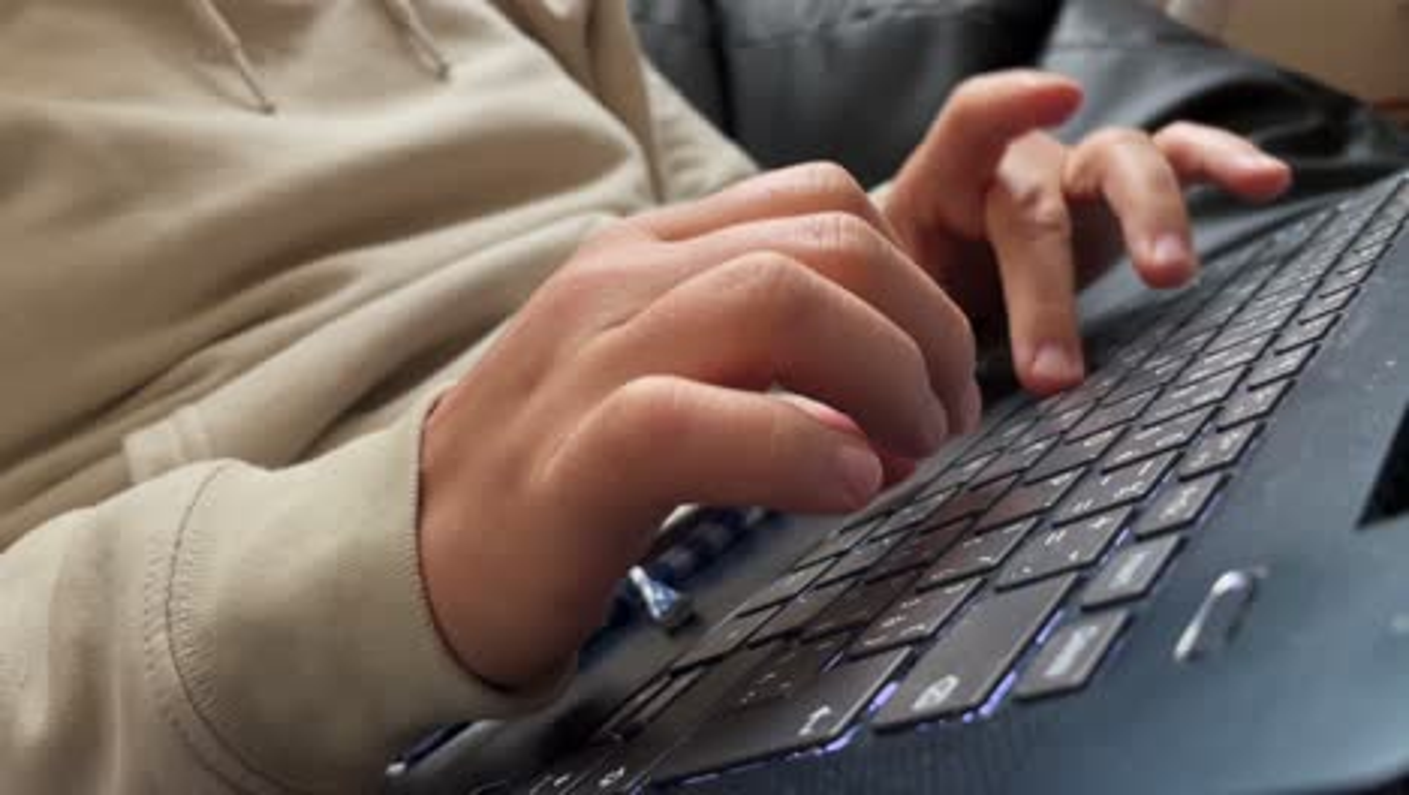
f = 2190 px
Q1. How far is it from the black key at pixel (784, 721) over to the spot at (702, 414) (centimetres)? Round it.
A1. 5cm

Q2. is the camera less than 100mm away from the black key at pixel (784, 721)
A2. no

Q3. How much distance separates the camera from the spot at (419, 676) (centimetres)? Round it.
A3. 34cm

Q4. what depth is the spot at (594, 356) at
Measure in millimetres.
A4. 341mm

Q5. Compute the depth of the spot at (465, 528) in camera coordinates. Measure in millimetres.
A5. 337mm

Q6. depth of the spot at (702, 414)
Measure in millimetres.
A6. 316mm

